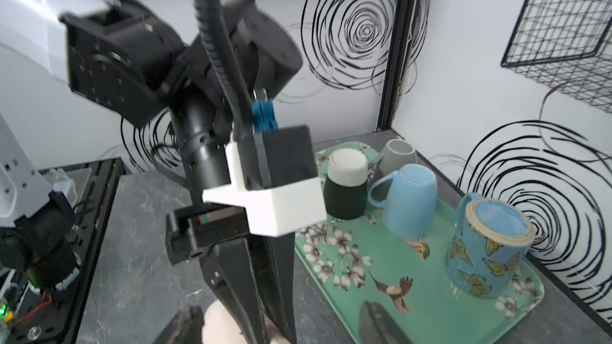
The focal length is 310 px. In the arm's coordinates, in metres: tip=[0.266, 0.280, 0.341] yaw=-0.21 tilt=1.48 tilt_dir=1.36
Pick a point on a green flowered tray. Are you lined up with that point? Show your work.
Green flowered tray: pixel (445, 322)
Spot straight below the gripper: below the picture
Gap right in the picture ~ 0.232 m
Gap up in the picture ~ 0.180 m
Picture right, in the arm's axes = (cos(yaw), sin(yaw)) = (cos(-0.21), sin(-0.21)) = (0.978, -0.208)
Picture up, in the arm's axes = (-sin(yaw), cos(yaw)) = (0.208, 0.978)
Move = gap right * picture right + gap up * picture up = 0.232 * (0.978, -0.208) + 0.180 * (0.208, 0.978) = (0.264, 0.128) m
Target = tip + move = (0.266, 0.280) + (0.264, 0.128) = (0.530, 0.408) m
Length of the move = sqrt(0.264**2 + 0.128**2) = 0.293 m
Lined up (within 0.02 m)? 0.293 >= 0.02, so no
